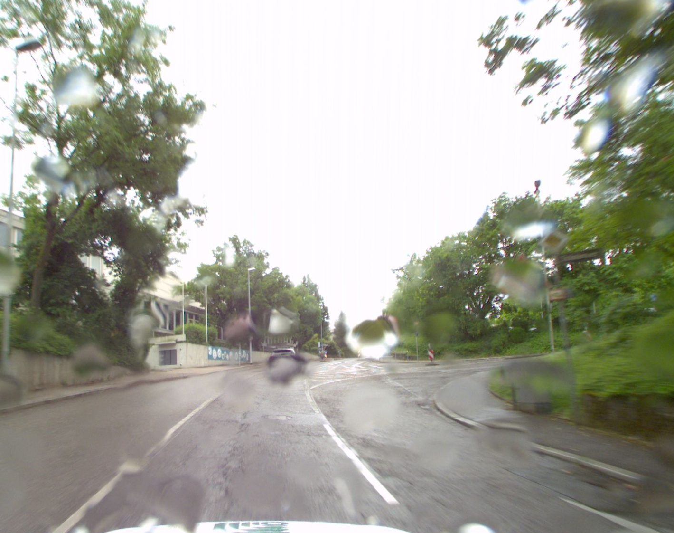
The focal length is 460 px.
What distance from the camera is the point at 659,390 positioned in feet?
24.6

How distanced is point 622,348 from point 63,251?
955 inches

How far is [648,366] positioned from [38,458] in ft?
31.7

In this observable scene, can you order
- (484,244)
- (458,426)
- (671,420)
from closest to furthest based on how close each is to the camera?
1. (671,420)
2. (458,426)
3. (484,244)

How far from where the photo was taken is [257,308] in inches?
2036

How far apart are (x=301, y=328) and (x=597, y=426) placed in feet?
230

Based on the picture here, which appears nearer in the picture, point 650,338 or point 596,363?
point 596,363

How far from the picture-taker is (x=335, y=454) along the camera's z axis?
6.79m

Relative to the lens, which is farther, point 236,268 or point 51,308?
point 236,268

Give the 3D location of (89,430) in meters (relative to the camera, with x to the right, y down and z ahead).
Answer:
(-4.76, 3.05, 7.76)

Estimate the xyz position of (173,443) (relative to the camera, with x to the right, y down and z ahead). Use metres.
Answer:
(-2.67, 2.82, 6.83)

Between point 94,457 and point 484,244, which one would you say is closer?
point 94,457

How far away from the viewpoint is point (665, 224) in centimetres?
1020

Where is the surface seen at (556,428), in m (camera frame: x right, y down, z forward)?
(3.86, 2.97, 9.00)

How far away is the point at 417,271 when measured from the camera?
66367 millimetres

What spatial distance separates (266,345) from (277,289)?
17.0m

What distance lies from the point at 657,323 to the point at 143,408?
11.6 meters

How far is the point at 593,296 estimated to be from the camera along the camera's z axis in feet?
128

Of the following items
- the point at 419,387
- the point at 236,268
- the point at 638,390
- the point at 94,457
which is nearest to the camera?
the point at 94,457

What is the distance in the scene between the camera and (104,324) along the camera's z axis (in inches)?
845

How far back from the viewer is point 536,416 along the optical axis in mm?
10057

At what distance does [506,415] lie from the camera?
34.4 ft

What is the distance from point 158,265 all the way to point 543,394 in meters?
21.4
